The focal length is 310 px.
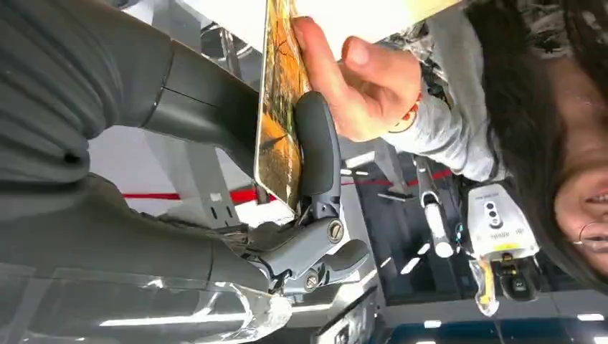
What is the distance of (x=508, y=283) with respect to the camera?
1.63 meters

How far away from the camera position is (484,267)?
5.185ft

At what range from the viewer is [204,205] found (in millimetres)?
1115

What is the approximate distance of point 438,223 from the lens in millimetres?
1718

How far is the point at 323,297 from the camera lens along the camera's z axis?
16.872ft

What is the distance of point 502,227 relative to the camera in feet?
4.93

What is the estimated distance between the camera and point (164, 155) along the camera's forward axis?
117.2 cm
